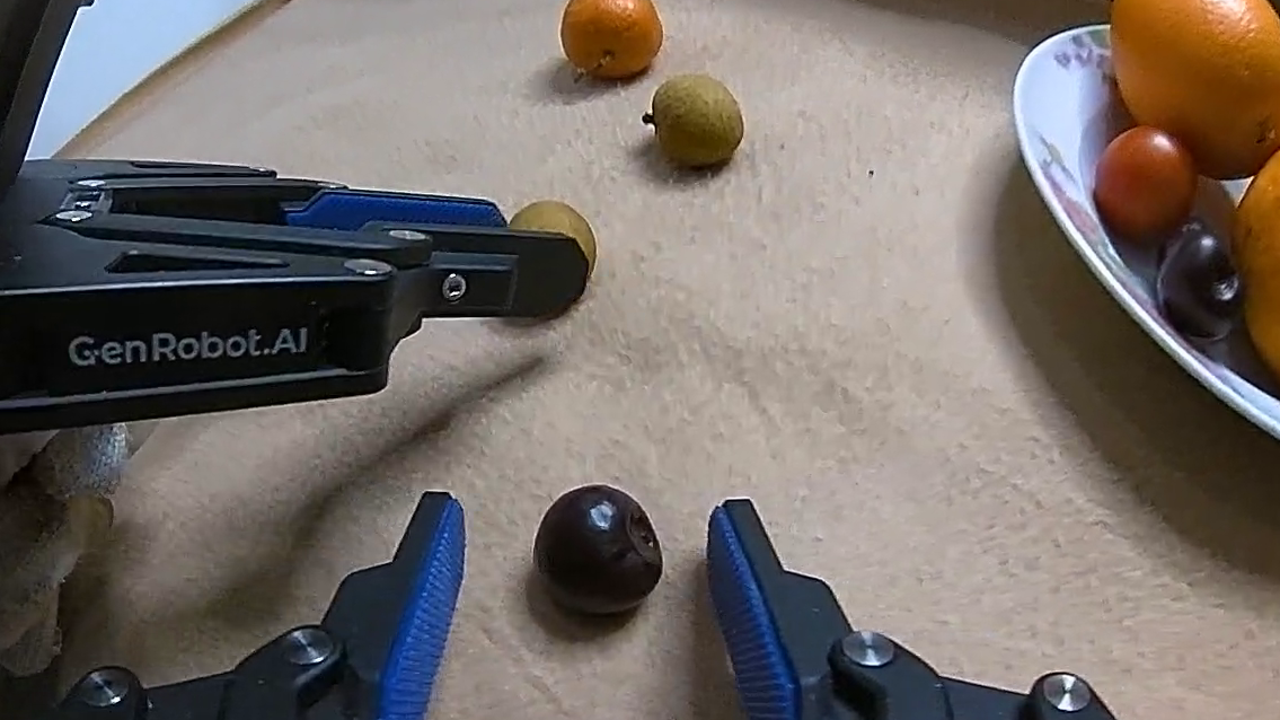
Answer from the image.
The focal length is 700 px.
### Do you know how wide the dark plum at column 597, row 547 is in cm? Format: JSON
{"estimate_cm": 2.3}

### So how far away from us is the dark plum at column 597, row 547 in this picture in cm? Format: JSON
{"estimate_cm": 11.7}

